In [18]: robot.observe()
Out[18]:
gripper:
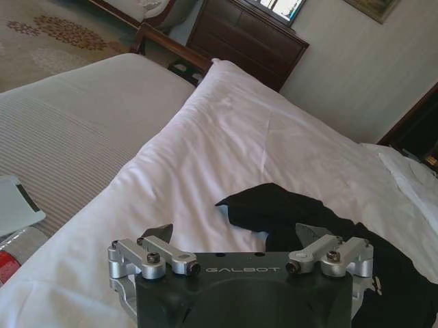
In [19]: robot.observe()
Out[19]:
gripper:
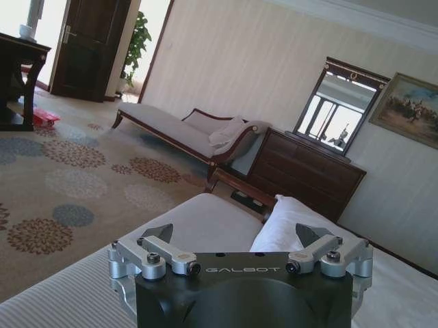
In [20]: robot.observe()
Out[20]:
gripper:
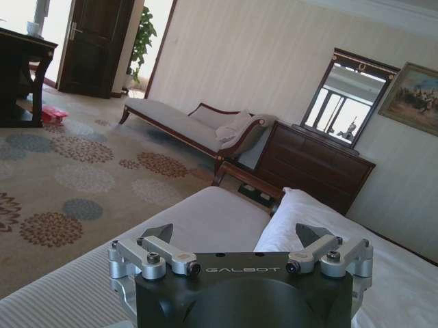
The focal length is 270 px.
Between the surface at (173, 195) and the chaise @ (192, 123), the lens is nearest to the surface at (173, 195).
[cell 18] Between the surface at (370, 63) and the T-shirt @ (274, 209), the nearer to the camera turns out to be the T-shirt @ (274, 209).
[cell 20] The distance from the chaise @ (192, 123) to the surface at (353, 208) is 2302mm.
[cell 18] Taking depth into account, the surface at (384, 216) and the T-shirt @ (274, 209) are 548mm apart.
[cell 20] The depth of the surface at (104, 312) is 688mm.
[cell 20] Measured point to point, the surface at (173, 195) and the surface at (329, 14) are 2765mm apart.
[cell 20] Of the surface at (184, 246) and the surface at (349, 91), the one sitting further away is the surface at (349, 91).
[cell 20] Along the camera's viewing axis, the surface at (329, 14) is 3143mm out.
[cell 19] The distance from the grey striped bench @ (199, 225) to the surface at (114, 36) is 4003mm.
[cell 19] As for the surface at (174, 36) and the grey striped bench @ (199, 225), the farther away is the surface at (174, 36).
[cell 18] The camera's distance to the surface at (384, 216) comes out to 939mm.
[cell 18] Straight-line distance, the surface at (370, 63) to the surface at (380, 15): 493mm.
